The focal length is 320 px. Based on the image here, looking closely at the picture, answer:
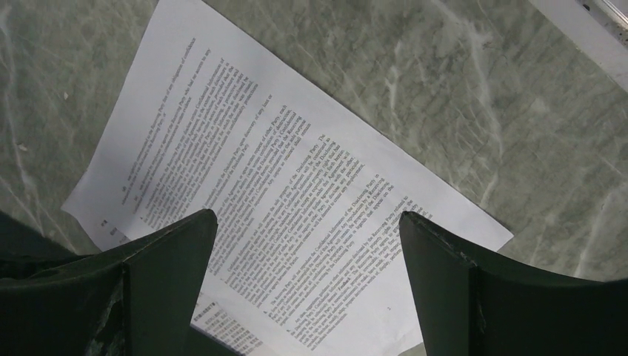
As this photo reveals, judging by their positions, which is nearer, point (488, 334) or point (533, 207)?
point (488, 334)

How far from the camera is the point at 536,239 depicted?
217 millimetres

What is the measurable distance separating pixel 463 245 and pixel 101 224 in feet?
1.043

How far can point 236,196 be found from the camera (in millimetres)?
259

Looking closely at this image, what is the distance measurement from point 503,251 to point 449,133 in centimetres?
9.2

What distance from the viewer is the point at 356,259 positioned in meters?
0.250

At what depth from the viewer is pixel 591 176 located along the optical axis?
0.201m

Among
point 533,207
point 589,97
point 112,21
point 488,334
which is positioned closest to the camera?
point 488,334

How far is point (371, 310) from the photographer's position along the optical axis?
259mm

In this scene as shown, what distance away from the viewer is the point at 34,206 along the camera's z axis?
0.311 metres

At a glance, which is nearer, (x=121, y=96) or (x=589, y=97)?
(x=589, y=97)

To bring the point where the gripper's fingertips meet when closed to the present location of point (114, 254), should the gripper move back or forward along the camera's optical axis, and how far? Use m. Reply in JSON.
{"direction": "back", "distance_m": 0.058}

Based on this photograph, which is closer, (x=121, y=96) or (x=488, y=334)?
(x=488, y=334)

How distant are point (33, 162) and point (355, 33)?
1.028 feet

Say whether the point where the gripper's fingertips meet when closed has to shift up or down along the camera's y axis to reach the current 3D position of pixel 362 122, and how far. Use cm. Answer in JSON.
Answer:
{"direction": "up", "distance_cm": 5.6}

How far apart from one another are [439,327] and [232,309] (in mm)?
233

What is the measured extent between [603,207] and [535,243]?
0.149ft

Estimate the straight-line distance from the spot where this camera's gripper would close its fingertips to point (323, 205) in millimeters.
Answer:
95

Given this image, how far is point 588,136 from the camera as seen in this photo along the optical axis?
196 millimetres

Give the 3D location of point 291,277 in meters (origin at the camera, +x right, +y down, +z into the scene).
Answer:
(-0.024, 0.083, 0.267)

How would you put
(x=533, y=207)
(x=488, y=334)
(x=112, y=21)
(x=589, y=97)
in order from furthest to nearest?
(x=112, y=21)
(x=533, y=207)
(x=589, y=97)
(x=488, y=334)

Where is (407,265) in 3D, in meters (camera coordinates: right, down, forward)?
(0.038, 0.038, 0.138)

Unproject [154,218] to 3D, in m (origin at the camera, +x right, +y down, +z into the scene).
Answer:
(-0.146, 0.037, 0.282)

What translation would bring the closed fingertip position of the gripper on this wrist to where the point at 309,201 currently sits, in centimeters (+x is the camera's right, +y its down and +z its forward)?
(-0.2, 0.0, 9.6)

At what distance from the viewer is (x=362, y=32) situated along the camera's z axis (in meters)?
0.207

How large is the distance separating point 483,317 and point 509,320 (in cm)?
1.1

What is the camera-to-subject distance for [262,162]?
24.5 cm
